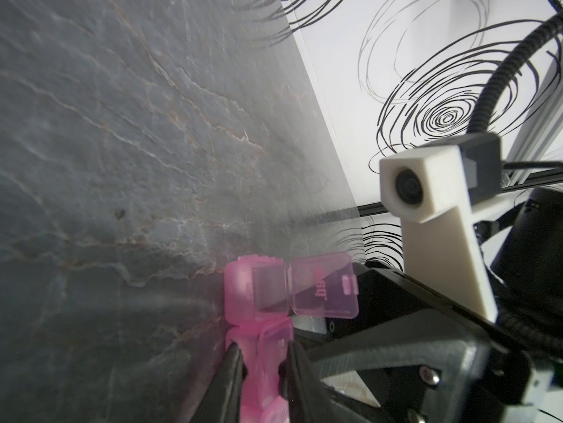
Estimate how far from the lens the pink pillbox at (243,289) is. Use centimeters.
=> 10.9 cm
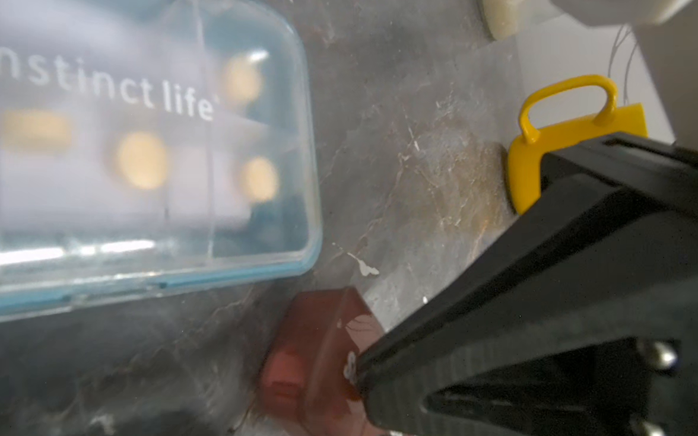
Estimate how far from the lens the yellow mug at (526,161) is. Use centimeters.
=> 35.4 cm
